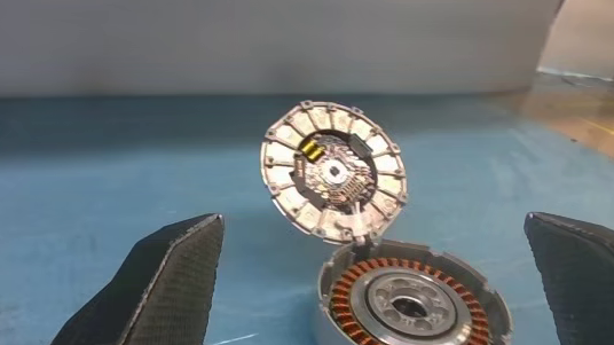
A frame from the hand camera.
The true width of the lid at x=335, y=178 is 9.0 cm.
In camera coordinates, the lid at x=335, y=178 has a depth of 27.3 cm.
